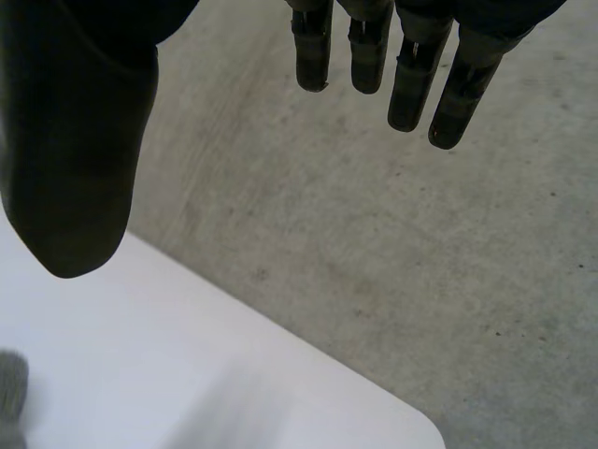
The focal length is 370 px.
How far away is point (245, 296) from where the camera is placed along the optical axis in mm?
745

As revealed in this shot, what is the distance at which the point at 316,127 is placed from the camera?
0.672 metres

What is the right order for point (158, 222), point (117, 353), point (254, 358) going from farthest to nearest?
1. point (158, 222)
2. point (254, 358)
3. point (117, 353)

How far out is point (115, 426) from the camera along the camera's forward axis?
0.395m

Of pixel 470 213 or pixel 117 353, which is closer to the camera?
pixel 117 353

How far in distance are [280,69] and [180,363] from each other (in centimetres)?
51.7

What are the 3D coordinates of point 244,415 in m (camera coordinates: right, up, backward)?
(-0.066, -0.248, -0.468)

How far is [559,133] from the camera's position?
59.6cm

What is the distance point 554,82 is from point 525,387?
0.533 metres

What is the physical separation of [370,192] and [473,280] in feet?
0.794

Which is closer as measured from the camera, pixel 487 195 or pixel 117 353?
pixel 117 353

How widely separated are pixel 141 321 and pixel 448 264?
0.524m

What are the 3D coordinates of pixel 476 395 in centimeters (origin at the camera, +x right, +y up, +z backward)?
(33.9, -32.6, -68.5)

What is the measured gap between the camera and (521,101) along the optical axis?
601 millimetres

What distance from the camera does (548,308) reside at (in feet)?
2.093

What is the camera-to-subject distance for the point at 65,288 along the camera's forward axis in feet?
1.765

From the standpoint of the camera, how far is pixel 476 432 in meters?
0.695
